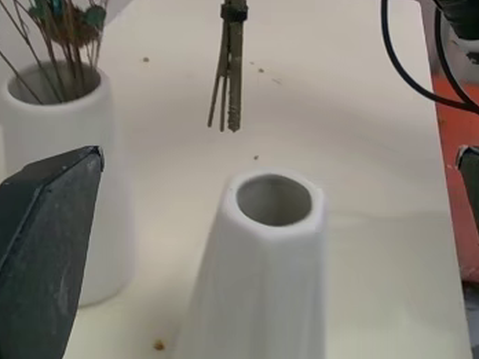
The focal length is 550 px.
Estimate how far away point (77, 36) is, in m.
0.283
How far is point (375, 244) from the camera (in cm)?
38.3
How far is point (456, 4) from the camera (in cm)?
35.6
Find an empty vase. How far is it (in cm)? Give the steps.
Location: (256, 308)
Opposite edges: (189, 309), (325, 309)
Size in pixels = 325 - 189 = 136 px
Actual size: about 5.8 cm
Distance = focal length * actual size / size in pixels = 550 * 5.8 / 136 = 23.5 cm
